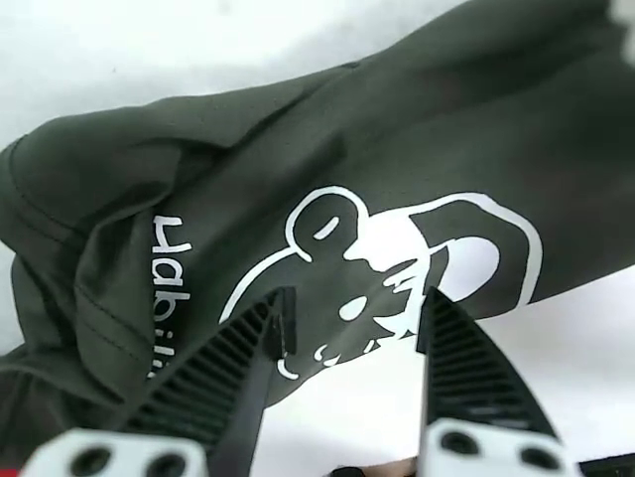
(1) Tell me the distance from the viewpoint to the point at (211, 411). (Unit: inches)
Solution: 3.3
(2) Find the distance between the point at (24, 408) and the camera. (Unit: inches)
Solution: 6.8
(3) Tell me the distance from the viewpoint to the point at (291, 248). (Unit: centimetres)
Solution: 15.5
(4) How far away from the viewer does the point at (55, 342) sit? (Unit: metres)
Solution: 0.179
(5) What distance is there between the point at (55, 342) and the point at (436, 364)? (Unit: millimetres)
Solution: 155
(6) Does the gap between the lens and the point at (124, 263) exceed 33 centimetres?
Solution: no
